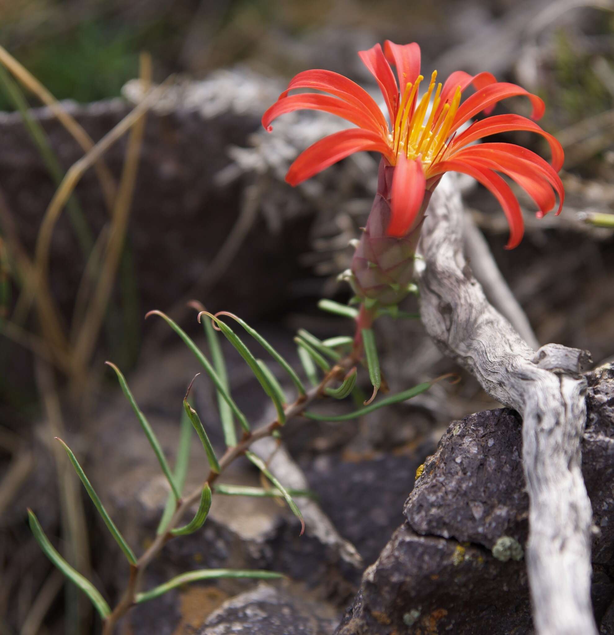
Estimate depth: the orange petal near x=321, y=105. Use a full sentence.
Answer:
The distance from the camera to the orange petal near x=321, y=105 comes out to 149 millimetres.
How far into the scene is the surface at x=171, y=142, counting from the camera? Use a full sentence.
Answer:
In camera coordinates, the surface at x=171, y=142 has a depth of 251 millimetres.
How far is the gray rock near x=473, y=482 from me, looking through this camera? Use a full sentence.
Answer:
Looking through the camera, the gray rock near x=473, y=482 is about 148 millimetres away.
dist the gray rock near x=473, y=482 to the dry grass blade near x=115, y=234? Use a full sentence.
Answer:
From the gray rock near x=473, y=482 to the dry grass blade near x=115, y=234 it is 135 millimetres.
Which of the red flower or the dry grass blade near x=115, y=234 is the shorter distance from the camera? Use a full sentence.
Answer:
For the red flower versus the dry grass blade near x=115, y=234, closer to the camera is the red flower.
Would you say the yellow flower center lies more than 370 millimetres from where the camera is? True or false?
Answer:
False
